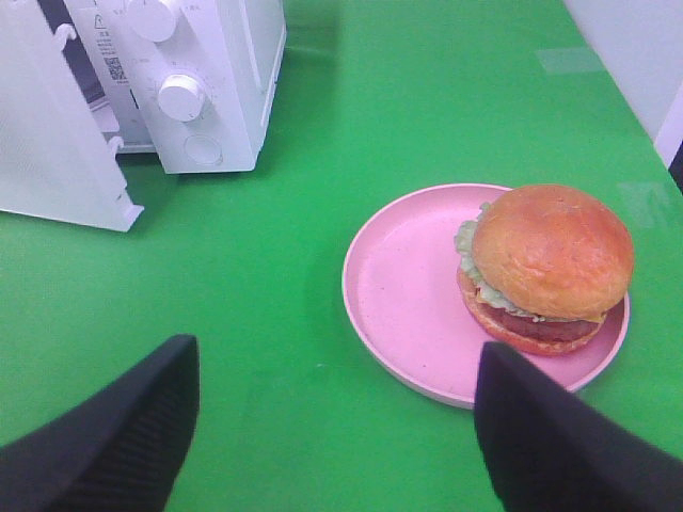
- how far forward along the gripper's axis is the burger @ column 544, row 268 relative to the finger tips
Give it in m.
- Roughly 0.202 m.
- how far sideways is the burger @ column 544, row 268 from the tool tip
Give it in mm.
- Best guess: 131 mm to the right.
